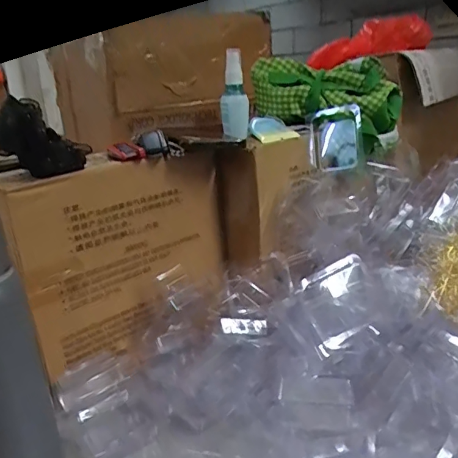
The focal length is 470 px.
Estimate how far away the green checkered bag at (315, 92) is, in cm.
67.4
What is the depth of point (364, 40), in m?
0.731
